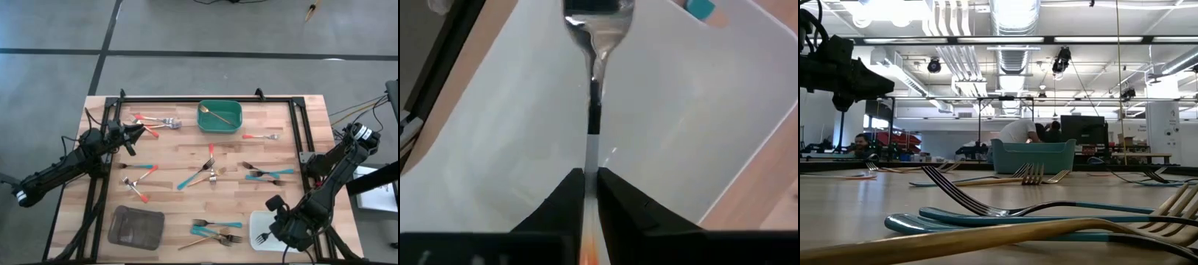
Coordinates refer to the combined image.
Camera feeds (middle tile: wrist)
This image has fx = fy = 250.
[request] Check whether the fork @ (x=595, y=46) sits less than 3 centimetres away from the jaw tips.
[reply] nope
